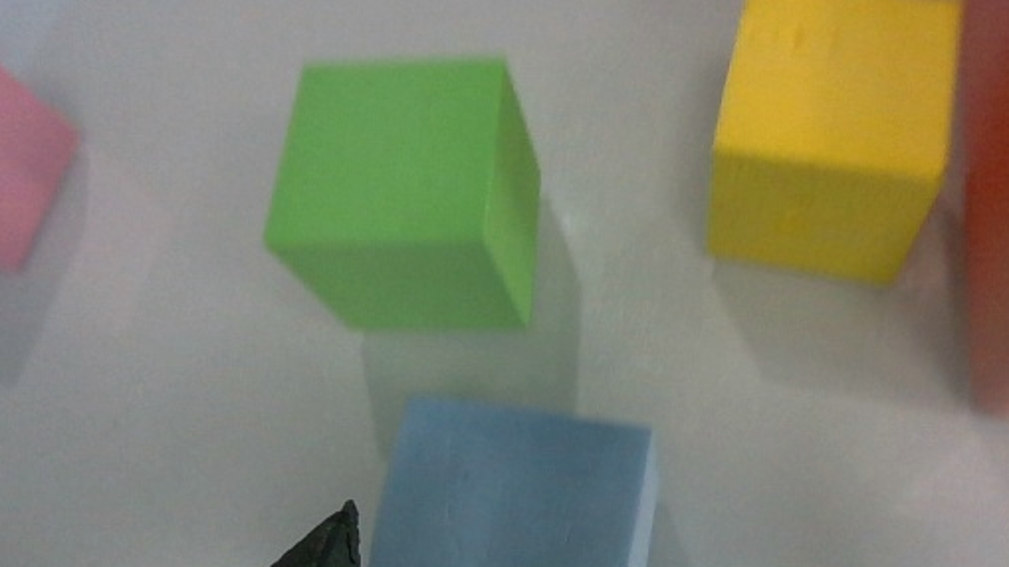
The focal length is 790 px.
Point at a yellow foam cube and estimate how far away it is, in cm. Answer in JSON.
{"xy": [833, 127], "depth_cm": 20.6}
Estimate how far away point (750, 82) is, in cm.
21.5
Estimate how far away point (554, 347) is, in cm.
26.2
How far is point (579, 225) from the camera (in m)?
0.279
